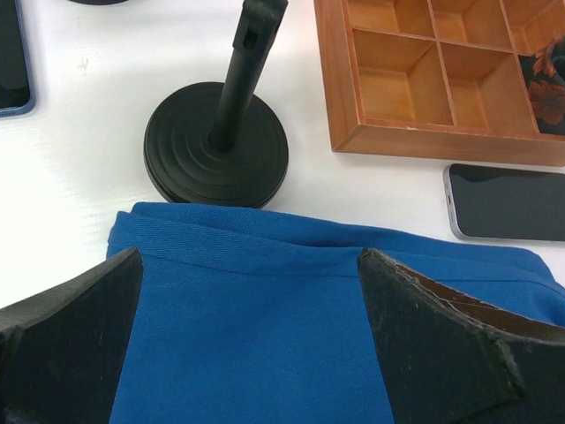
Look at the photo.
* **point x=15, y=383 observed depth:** 67 mm
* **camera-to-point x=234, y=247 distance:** 244 mm
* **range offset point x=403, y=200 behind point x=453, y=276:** 66 mm
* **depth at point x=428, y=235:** 339 mm
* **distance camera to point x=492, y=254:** 325 mm
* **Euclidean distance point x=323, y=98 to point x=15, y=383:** 322 mm
